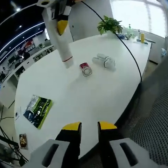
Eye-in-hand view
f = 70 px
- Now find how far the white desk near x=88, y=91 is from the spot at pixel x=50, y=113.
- It comes to 149 millimeters.
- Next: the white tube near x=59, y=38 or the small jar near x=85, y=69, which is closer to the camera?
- I'd say the white tube.
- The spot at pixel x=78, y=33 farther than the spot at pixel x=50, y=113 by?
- Just about 2632 millimeters.
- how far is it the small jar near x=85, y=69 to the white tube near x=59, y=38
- 154 millimeters
